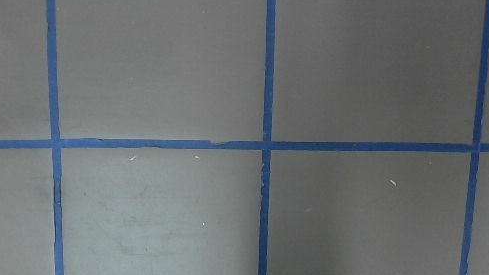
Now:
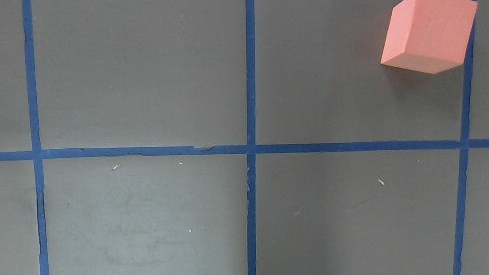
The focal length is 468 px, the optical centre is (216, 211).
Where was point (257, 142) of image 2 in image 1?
[273, 139]
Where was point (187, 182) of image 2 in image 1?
[202, 176]
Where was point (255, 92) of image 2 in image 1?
[273, 89]
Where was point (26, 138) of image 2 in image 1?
[45, 127]
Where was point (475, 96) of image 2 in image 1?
[488, 101]
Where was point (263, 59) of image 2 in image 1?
[282, 57]
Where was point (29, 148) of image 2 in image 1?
[48, 136]
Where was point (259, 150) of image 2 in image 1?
[274, 147]
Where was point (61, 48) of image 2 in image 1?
[83, 39]
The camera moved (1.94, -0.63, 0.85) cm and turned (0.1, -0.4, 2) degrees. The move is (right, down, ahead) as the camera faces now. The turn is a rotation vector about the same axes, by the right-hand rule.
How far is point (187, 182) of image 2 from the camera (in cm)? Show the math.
In image 1: (202, 176)
Lens distortion: small
Corrected for the turn = (202, 176) rotated by (-0.1, 0.4, -2) degrees = (204, 177)
Disparity in x = 204 − 187 = 17 px
Pixels from centre = 204 − 216 = -12 px
Depth = (focal length × move right − pixels from centre × move ahead) ÷ disparity = (468 × 1.94 − (-12) × 0.85) ÷ 17 = (907.92 − (-10.2)) ÷ 17 = 918.12 ÷ 17 = 54.0 cm
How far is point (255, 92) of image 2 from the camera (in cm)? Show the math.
In image 1: (273, 89)
Lens distortion: small
Corrected for the turn = (273, 89) rotated by (-0.1, 0.4, -2) degrees = (272, 88)
Disparity in x = 272 − 255 = 17 px
Pixels from centre = 272 − 216 = 56 px
Depth = (focal length × move right − pixels from centre × move ahead) ÷ disparity = (468 × 1.94 − 56 × 0.85) ÷ 17 = (907.92 − 47.6) ÷ 17 = 860.32 ÷ 17 = 50.6 cm
